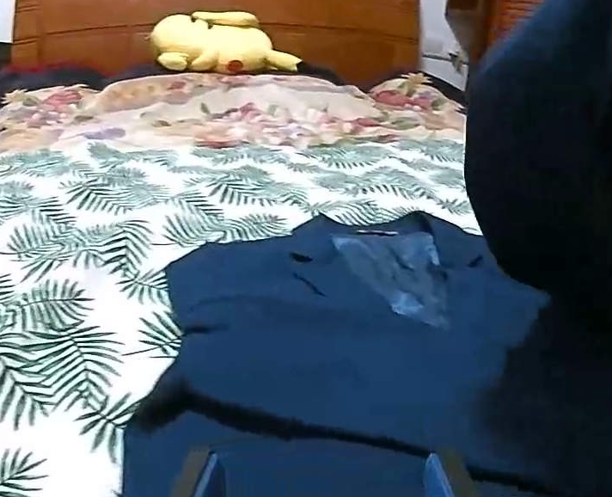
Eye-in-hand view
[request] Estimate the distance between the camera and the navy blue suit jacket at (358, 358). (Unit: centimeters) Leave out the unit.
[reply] 41
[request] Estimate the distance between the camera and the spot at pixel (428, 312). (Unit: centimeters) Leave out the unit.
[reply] 49
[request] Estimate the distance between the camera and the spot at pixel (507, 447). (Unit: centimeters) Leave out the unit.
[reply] 32
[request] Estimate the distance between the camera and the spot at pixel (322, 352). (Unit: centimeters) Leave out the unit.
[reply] 40
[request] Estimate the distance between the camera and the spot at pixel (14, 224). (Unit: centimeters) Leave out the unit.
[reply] 61
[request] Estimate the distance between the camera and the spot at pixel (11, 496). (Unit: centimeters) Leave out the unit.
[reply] 25
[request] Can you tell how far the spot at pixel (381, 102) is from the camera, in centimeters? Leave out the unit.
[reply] 161
